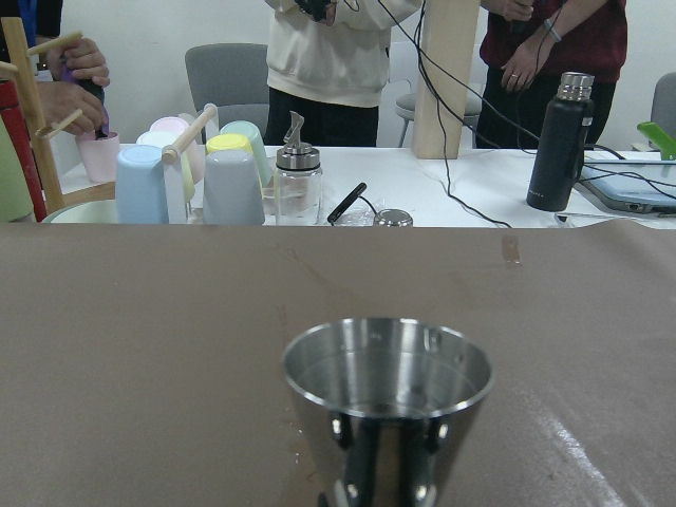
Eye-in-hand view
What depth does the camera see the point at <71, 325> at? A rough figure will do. Roughly 37 cm from the viewpoint.
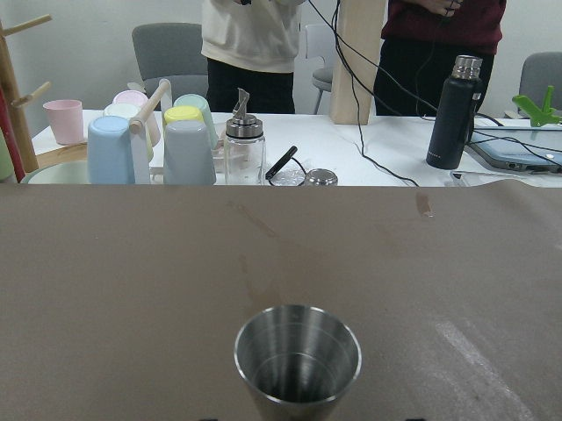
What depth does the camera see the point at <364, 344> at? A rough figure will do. Roughly 31 cm from the viewpoint.
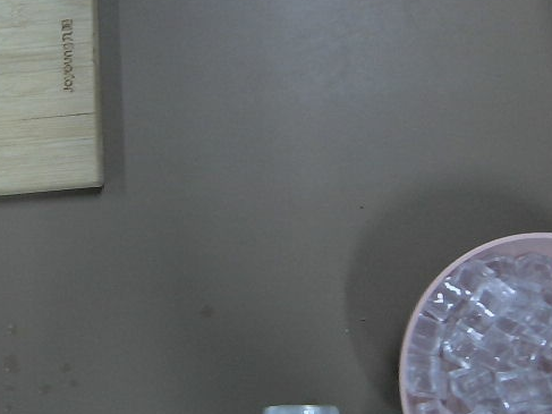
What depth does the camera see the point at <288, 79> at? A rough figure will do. Roughly 48 cm from the viewpoint.
